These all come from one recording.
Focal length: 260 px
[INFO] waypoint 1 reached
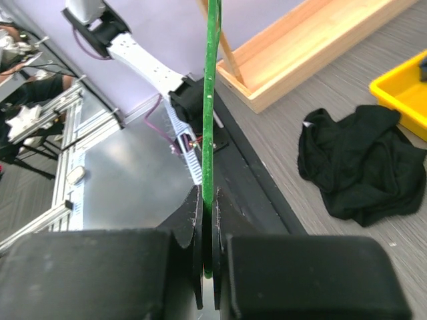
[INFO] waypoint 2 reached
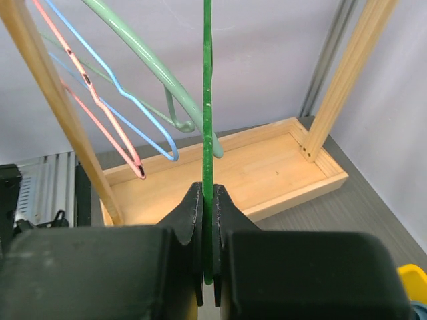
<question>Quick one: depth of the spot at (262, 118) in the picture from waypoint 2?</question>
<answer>Its depth is about 85.3 centimeters.</answer>
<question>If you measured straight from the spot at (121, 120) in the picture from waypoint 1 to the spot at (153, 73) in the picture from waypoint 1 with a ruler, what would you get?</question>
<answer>Somewhere around 37.1 centimeters.</answer>
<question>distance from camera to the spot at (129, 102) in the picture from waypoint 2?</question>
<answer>It's about 65.5 centimeters away.</answer>
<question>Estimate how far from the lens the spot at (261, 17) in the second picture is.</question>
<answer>About 59.3 centimeters.</answer>
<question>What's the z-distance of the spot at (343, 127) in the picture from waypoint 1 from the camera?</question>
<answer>Close to 46.9 centimeters.</answer>
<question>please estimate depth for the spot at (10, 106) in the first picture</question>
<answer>I'd estimate 128.5 centimeters.</answer>
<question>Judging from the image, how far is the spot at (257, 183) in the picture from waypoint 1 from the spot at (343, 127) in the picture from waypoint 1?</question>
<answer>It comes to 19.6 centimeters.</answer>
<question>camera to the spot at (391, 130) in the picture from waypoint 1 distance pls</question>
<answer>Somewhere near 41.3 centimeters.</answer>
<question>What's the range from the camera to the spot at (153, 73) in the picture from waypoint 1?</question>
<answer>About 59.8 centimeters from the camera.</answer>
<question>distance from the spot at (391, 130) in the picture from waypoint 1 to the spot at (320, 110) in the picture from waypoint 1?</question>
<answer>That's roughly 12.9 centimeters.</answer>
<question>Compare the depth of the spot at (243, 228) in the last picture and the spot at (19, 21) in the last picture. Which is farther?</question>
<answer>I think the spot at (19, 21) in the last picture.</answer>
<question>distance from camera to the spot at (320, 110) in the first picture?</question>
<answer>That's 50.3 centimeters.</answer>
